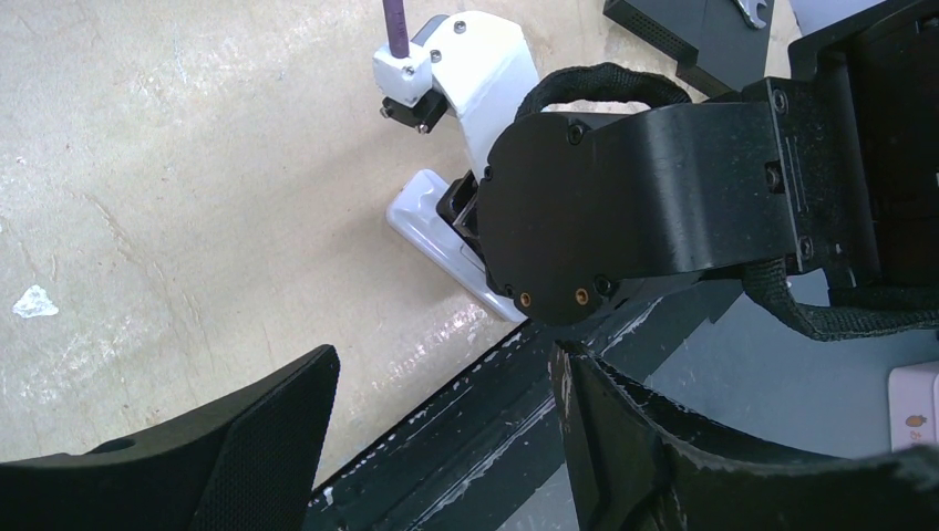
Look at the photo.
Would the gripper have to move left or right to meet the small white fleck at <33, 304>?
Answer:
Left
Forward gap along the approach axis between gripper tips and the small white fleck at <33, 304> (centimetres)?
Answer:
Around 7.1 cm
